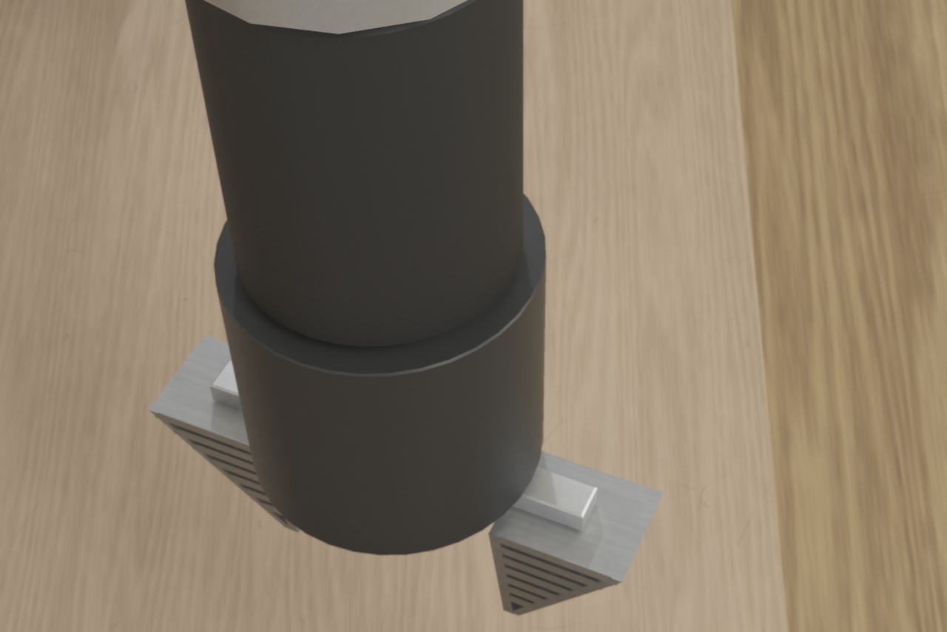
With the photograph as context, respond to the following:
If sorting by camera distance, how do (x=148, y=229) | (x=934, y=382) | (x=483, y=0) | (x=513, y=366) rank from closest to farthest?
(x=483, y=0) < (x=513, y=366) < (x=148, y=229) < (x=934, y=382)

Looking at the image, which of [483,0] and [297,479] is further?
[297,479]

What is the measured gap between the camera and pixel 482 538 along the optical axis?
0.575 m

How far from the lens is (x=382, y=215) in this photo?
0.901ft

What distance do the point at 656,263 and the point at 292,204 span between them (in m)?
0.368

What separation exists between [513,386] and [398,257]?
0.051 meters

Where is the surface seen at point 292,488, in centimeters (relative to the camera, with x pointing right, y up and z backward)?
(-3.9, -3.7, -33.8)

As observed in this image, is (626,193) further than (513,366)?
Yes

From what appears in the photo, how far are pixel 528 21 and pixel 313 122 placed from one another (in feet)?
1.424

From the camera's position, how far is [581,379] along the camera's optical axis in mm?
605

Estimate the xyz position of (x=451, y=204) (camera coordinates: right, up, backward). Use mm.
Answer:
(-4, 20, -279)

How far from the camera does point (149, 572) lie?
1.857 ft

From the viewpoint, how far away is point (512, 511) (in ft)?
1.176

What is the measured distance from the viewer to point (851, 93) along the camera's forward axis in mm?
1531

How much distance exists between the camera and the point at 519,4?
10.55 inches

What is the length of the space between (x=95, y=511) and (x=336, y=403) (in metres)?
0.297

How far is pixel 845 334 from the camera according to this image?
1.413 meters

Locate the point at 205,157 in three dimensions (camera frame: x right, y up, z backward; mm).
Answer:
(-110, 65, -645)

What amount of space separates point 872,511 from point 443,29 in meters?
1.161

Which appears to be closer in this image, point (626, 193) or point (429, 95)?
point (429, 95)

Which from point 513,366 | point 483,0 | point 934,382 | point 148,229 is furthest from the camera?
point 934,382

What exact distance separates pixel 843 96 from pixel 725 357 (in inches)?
38.69

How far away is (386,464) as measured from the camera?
0.320 meters
